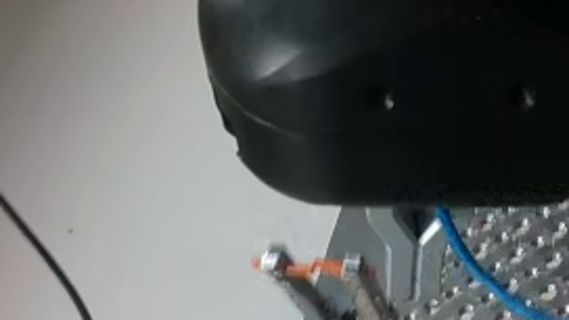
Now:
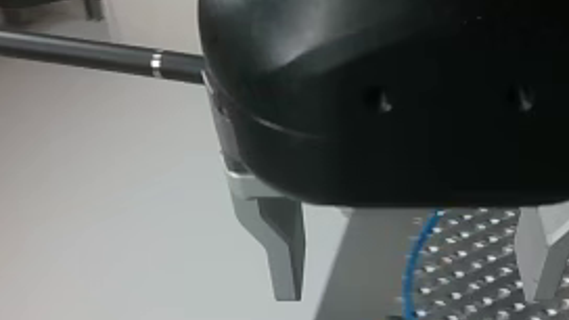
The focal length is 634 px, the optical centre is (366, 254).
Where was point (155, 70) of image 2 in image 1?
out of view
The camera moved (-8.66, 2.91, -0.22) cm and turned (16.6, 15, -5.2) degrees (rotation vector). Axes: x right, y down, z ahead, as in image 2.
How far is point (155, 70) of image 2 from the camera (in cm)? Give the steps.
Match in image 1: out of view, so can't triangulate
Depth ≈ 67.0 cm
